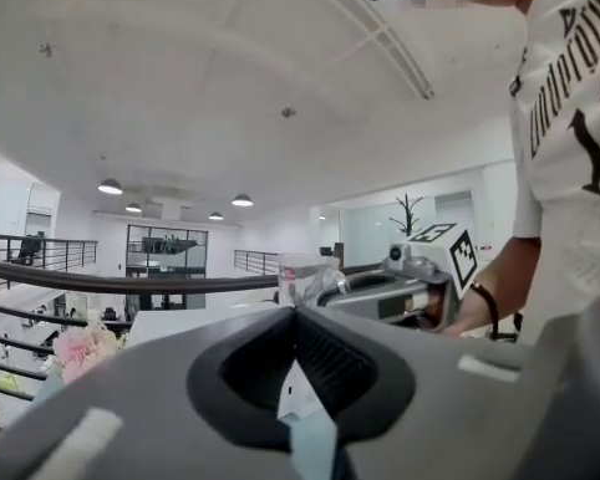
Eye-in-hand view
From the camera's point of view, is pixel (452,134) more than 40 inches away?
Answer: yes
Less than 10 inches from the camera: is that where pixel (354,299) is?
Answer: yes
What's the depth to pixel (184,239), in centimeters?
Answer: 590.3 centimeters from the camera.
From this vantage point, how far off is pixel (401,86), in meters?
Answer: Depth: 2.160 meters.
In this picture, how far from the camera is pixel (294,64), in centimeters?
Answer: The depth is 189.7 centimeters.
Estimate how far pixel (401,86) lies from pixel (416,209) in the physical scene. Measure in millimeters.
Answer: It comes to 2817 millimeters.
